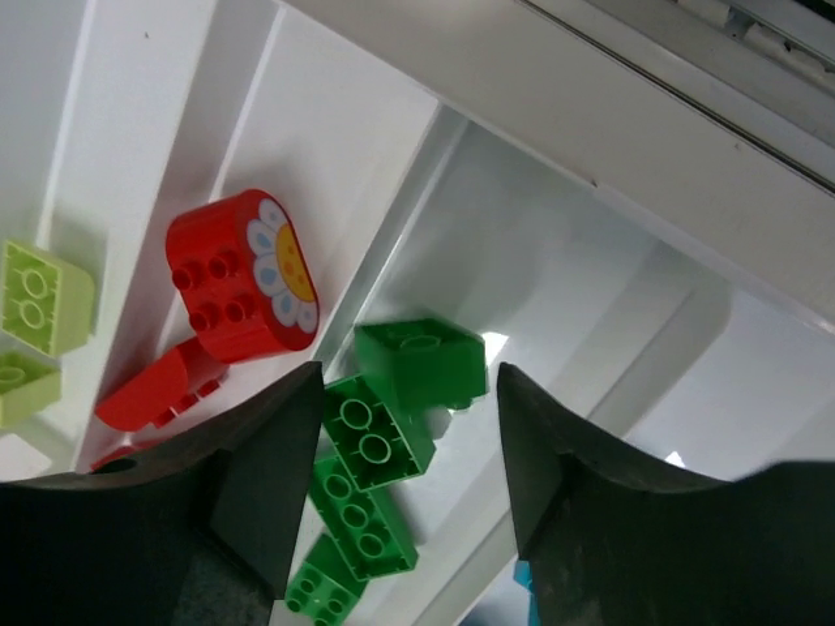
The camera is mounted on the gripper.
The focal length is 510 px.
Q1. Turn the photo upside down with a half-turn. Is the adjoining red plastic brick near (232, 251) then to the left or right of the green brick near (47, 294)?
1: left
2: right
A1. 1

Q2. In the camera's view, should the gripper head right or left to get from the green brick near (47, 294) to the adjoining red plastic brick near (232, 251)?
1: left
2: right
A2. 2

